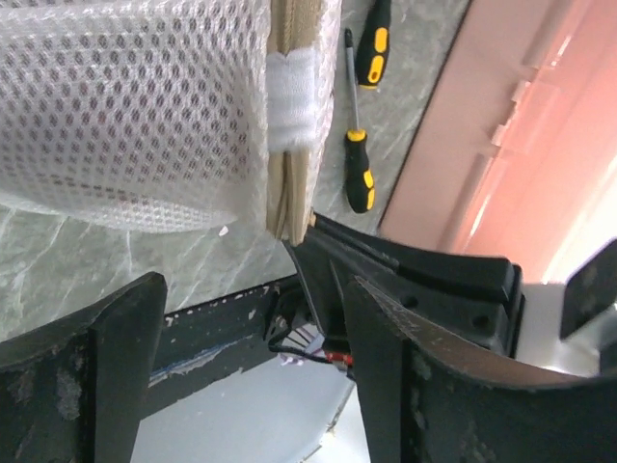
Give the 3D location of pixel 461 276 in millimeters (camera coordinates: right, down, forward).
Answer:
(77, 23, 218)

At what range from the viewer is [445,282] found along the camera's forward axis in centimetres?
21.8

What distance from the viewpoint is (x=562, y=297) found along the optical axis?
0.722 ft

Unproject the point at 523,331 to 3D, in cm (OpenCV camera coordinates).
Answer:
(10.5, 4.9, 21.3)

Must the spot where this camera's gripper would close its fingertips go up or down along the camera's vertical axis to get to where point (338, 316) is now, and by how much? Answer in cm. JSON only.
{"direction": "down", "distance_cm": 3.1}

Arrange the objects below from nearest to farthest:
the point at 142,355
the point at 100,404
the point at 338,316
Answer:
the point at 100,404 → the point at 142,355 → the point at 338,316

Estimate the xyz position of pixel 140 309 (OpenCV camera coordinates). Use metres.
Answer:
(-0.048, 0.022, 0.115)

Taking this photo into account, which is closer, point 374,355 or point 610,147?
point 374,355

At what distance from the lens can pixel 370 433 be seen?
109 millimetres

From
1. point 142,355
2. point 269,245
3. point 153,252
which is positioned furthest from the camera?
point 269,245

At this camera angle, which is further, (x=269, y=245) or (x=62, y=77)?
(x=269, y=245)

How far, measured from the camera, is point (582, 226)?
0.454m

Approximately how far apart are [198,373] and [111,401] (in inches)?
13.33

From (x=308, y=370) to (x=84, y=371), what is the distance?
1.997 feet

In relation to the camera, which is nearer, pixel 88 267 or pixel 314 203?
pixel 88 267

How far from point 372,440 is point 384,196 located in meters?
0.473

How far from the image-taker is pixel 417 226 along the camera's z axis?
0.542 metres

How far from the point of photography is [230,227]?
0.349m

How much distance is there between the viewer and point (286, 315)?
48.7cm

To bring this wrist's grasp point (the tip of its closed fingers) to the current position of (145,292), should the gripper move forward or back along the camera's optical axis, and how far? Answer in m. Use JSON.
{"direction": "back", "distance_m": 0.028}

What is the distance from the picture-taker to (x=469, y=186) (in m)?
0.488

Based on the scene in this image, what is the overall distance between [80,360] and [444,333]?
0.256ft

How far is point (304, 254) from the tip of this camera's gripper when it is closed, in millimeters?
85

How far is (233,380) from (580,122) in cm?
45.4

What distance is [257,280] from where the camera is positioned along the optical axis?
0.421 m

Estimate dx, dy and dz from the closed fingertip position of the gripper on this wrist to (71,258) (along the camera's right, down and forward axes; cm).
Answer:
(-12.7, -0.2, 9.8)

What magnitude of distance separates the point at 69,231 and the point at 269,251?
205mm
